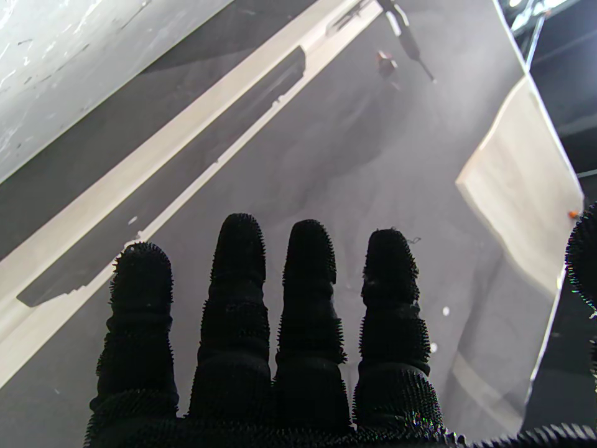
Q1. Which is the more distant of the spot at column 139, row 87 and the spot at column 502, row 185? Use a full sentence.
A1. Of the two, the spot at column 139, row 87 and the spot at column 502, row 185, the farther is the spot at column 502, row 185.

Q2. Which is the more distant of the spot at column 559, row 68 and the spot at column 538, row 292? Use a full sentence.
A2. Of the two, the spot at column 559, row 68 and the spot at column 538, row 292, the farther is the spot at column 559, row 68.

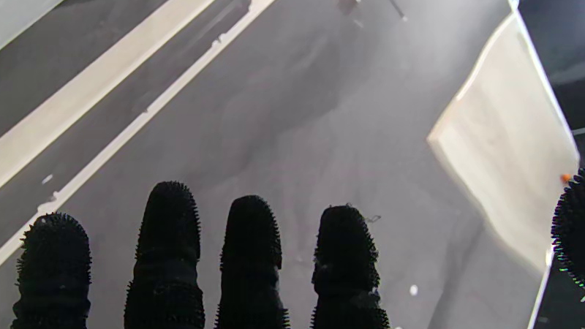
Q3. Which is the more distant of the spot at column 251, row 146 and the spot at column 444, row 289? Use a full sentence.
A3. Of the two, the spot at column 251, row 146 and the spot at column 444, row 289, the farther is the spot at column 444, row 289.

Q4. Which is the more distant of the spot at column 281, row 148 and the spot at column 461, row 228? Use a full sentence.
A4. Of the two, the spot at column 281, row 148 and the spot at column 461, row 228, the farther is the spot at column 461, row 228.

